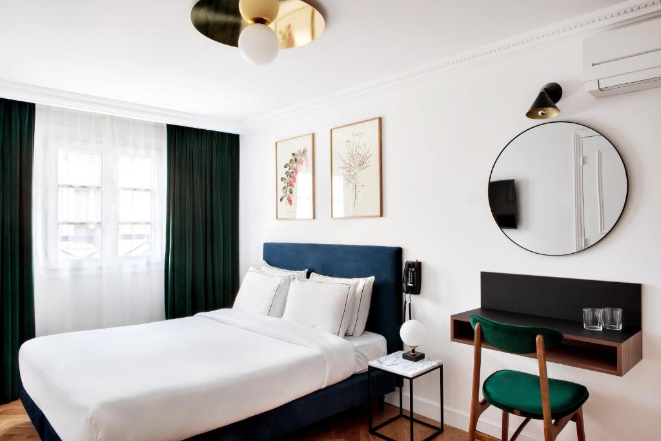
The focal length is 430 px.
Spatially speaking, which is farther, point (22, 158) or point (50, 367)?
point (22, 158)

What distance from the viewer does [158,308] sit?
4418mm

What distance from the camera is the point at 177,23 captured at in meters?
2.46

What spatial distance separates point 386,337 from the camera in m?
3.31

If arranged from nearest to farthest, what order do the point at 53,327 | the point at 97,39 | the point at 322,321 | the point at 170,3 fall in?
1. the point at 170,3
2. the point at 97,39
3. the point at 322,321
4. the point at 53,327

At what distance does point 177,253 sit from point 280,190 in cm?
125

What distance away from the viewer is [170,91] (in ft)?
12.0

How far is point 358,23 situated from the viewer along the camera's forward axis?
8.11 feet

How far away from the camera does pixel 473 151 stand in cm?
293

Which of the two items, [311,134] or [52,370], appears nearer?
[52,370]

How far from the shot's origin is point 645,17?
87.9 inches

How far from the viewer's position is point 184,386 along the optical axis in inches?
86.7

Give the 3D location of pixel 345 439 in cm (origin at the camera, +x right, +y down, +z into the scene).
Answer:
(10, 143, 282)

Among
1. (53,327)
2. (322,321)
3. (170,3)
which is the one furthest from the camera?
(53,327)

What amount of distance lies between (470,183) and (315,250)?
5.15ft

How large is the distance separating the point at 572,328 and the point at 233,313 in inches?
103

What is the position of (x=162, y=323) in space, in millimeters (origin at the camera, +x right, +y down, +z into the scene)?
(-1402, 861, 3602)

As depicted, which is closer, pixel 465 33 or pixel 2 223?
pixel 465 33

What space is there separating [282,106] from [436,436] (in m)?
3.09

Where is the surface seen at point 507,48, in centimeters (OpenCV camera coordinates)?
(111, -108, 273)

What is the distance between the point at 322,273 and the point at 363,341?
2.92 feet

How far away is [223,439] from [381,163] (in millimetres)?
2236

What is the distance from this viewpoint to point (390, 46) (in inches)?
110
